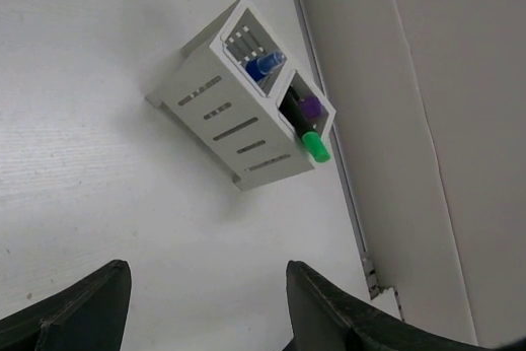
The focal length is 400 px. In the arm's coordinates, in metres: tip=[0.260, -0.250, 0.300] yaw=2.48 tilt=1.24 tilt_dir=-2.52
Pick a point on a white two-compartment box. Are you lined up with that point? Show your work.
White two-compartment box: pixel (227, 108)
Going straight down, the gripper lands at: (19, 301)
Gap right in the picture ≈ 0.176 m
Gap up in the picture ≈ 0.222 m
Picture right, in the arm's axes = (cos(yaw), sin(yaw)) = (cos(2.48), sin(2.48)) = (-0.789, 0.614)
Picture up, in the arm's axes = (-sin(yaw), cos(yaw)) = (-0.614, -0.789)
Move = gap right * picture right + gap up * picture up = 0.176 * (-0.789, 0.614) + 0.222 * (-0.614, -0.789) = (-0.275, -0.067) m
Goal = tip + move = (0.260, -0.250) + (-0.275, -0.067) = (-0.015, -0.317) m
Distance to move = sqrt((-0.275)^2 + (-0.067)^2) = 0.283 m
Lined up (within 0.02 m)? 0.283 >= 0.02, so no
